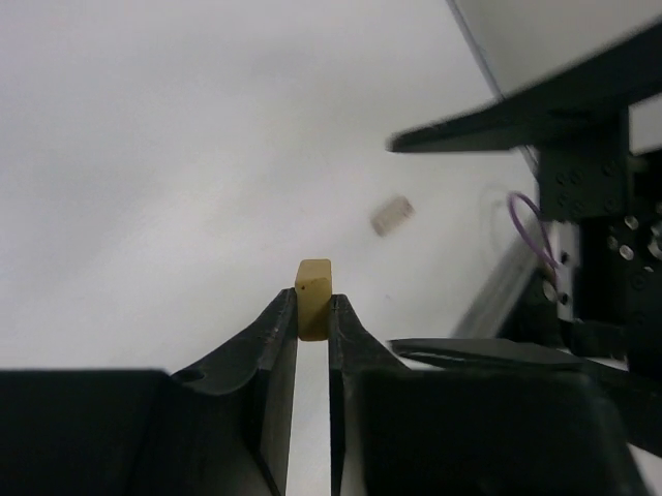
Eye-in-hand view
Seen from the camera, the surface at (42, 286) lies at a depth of 25 cm.
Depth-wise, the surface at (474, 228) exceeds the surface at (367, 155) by 9 cm.
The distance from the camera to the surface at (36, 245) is 25 cm.
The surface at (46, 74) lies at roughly 27 cm from the camera.
